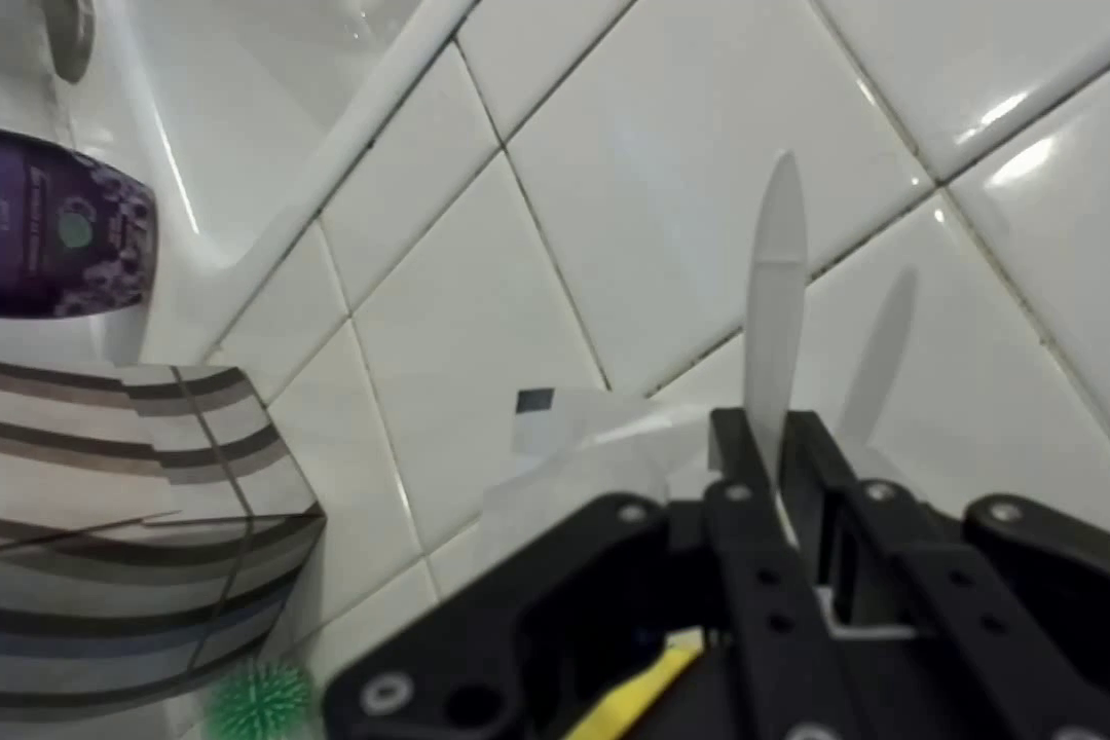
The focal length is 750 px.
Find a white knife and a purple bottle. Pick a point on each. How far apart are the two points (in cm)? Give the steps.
White knife: pixel (778, 278), depth ≈ 16.2 cm
Purple bottle: pixel (61, 226), depth ≈ 42.6 cm
Gap in the image plane ≈ 36.0 cm
Depth gap = 42.6 - 16.2 = 26.4 cm
Straight-line distance = sqrt(gap in the image plane^2 + depth gap^2) = sqrt(36.0^2 + 26.4^2) = 44.6 cm
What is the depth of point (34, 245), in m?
0.416
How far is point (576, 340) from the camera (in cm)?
25.4
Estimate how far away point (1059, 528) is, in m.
0.116
